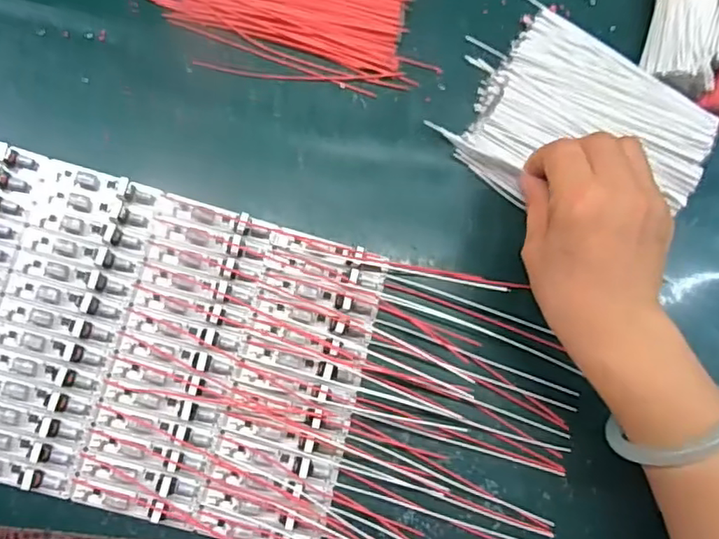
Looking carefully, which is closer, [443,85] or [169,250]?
[169,250]

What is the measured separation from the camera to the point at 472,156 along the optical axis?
0.397 metres

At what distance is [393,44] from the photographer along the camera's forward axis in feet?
1.308

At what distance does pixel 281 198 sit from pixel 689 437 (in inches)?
10.57

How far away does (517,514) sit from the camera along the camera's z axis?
0.362 meters

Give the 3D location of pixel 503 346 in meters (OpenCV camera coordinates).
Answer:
(0.091, 0.051, 0.382)

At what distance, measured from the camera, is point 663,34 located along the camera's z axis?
0.426m

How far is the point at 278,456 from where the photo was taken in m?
0.332

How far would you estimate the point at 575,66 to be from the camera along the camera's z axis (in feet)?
1.329

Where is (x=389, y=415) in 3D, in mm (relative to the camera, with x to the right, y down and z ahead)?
(17, 93, 357)

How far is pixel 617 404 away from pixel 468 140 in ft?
0.617

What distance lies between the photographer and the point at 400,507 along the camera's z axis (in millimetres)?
346

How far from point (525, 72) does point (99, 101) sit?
0.278 metres

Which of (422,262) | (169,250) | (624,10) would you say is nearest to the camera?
(169,250)

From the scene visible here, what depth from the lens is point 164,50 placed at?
1.199 ft

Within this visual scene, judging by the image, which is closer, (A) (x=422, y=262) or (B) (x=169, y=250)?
(B) (x=169, y=250)

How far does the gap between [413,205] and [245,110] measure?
5.05 inches

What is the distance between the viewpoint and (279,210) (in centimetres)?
36.7

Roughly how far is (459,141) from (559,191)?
0.093 meters

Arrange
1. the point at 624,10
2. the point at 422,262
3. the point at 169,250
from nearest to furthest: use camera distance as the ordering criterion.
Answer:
1. the point at 169,250
2. the point at 422,262
3. the point at 624,10

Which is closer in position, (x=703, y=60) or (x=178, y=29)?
(x=178, y=29)

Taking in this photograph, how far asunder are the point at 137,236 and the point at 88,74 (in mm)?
111

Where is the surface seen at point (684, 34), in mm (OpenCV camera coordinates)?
(209, -153, 417)
